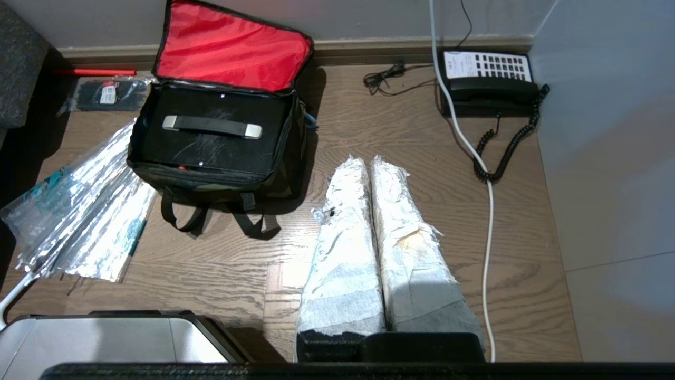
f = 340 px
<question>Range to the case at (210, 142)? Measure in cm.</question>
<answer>approximately 65 cm</answer>
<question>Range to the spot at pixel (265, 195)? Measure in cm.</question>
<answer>approximately 68 cm</answer>
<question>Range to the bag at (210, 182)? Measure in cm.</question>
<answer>approximately 62 cm</answer>
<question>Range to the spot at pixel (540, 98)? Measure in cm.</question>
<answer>approximately 75 cm</answer>
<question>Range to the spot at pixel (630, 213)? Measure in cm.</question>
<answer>approximately 51 cm</answer>
